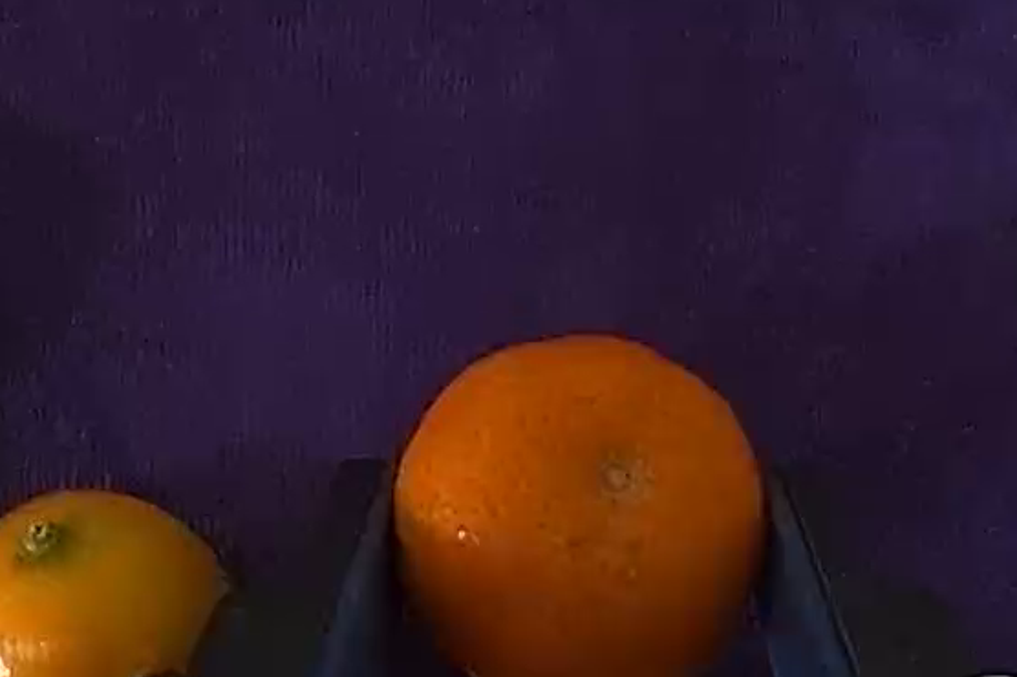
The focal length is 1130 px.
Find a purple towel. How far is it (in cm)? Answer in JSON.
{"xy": [143, 121], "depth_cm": 15.2}
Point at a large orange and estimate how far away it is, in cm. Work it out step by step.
Position in the image: (580, 485)
Opposite edges: (397, 526), (761, 526)
Span in the image = 761 - 397 = 364 px
Real span ≈ 3.6 cm
Distance from the camera = focal length × real span / span in the image = 1130 × 3.6 / 364 = 11.2 cm
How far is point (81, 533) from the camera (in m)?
0.10
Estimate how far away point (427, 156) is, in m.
0.16
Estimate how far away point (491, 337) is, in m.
0.15
